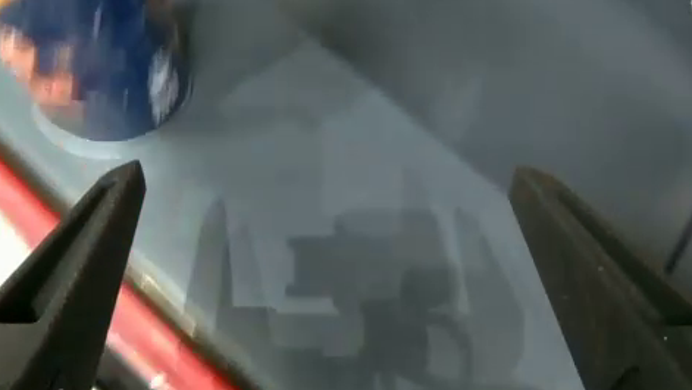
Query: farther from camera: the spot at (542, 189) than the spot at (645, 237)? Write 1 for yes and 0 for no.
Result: 0
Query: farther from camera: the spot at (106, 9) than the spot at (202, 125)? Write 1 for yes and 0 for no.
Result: 0
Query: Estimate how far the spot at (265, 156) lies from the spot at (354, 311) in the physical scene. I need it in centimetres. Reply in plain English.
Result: Straight-line distance, the spot at (354, 311) to the spot at (265, 156): 7.7 cm.
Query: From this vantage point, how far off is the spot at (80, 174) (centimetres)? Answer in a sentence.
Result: The spot at (80, 174) appears at a camera distance of 19.2 cm.
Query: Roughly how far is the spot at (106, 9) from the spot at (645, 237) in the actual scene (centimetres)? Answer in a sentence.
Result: The estimated distance from the spot at (645, 237) to the spot at (106, 9) is 25.0 cm.
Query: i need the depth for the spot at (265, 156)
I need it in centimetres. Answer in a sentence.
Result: From where the picture was taken, the spot at (265, 156) is about 21.4 cm away.
